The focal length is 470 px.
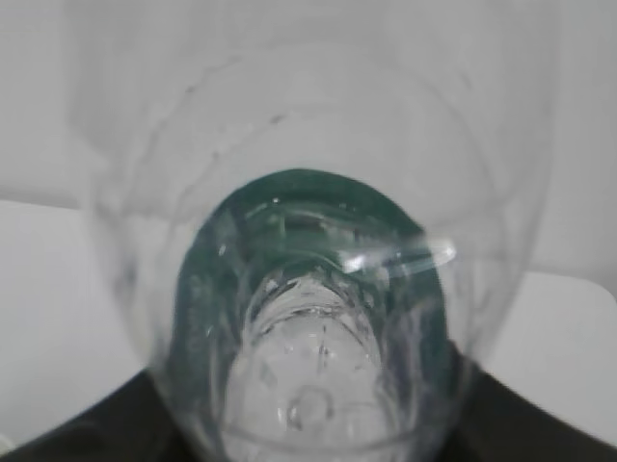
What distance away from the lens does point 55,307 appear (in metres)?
0.45

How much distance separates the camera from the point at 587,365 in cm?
42.0

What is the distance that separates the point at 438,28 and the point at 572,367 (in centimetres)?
31.2

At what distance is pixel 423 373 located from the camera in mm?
81

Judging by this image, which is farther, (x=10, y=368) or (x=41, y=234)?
(x=41, y=234)

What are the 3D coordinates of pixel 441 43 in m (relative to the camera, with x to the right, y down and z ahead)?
(0.102, -0.134, 0.374)

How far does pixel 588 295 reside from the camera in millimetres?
518

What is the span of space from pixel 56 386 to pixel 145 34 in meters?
0.29

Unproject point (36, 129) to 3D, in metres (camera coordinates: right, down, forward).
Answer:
(-0.322, -0.099, 0.559)

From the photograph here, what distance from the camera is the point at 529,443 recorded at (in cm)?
6.1

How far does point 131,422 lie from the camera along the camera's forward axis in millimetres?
68

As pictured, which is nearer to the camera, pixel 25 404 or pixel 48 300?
pixel 25 404

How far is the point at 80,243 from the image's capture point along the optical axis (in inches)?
21.74

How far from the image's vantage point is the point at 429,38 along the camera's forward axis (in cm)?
37.4

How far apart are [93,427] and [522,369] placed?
1.376 ft

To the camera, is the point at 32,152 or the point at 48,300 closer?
the point at 48,300

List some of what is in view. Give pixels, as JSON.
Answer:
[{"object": "bottle", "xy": [309, 289]}]

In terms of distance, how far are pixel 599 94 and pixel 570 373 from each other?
9.99 inches
